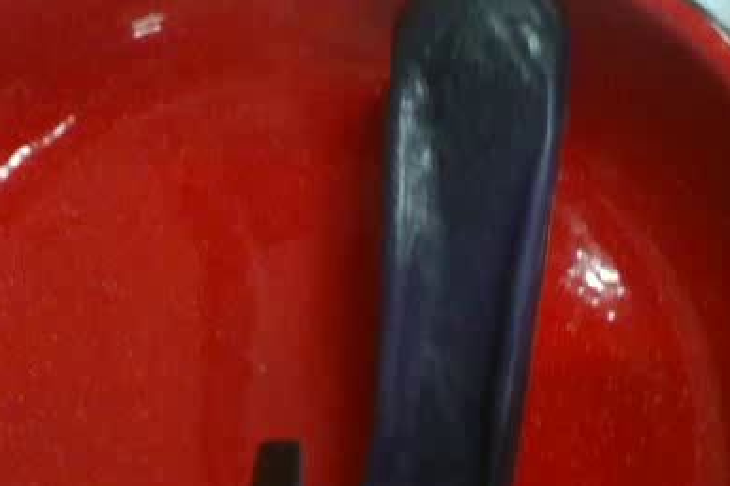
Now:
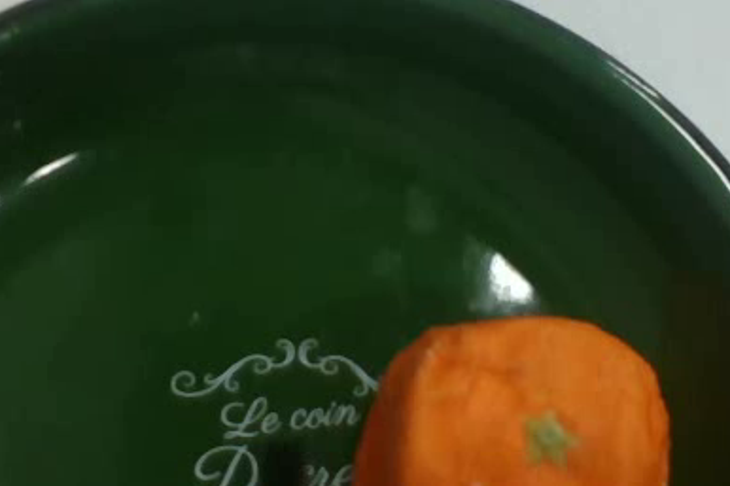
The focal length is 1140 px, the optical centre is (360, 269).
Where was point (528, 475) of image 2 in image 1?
out of view
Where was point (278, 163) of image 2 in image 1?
out of view
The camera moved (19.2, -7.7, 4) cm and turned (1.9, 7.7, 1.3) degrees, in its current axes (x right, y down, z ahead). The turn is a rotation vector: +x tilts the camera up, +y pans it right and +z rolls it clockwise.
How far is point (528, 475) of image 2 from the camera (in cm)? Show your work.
Match in image 1: out of view, so can't triangulate
Depth ≈ 19.4 cm
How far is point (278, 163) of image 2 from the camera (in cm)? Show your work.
Match in image 1: out of view, so can't triangulate
Depth ≈ 26.5 cm
